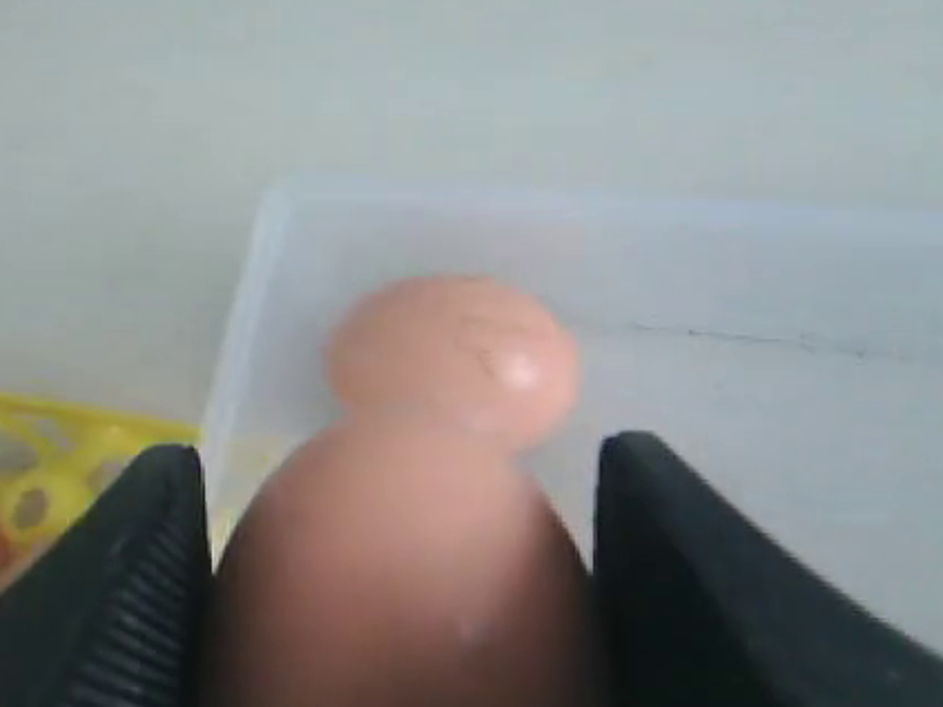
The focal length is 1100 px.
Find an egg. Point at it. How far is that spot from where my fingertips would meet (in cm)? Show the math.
Where the fingertips would meet: pixel (397, 523), depth: about 12.0 cm
Egg: pixel (404, 638), depth: about 9.6 cm
Ahead = object depth - fingertip depth = 9.6 - 12.0 = -2.4 cm
Right of the fingertips: about 0.0 cm
Down from the fingertips: about 0.3 cm
Distance = sqrt(ahead^2 + right^2 + down^2) = sqrt((-2.4)^2 + 0.0^2 + 0.3^2) = 2.4 cm
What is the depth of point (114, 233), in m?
0.318
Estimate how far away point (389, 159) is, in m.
0.299
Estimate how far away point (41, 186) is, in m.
0.332
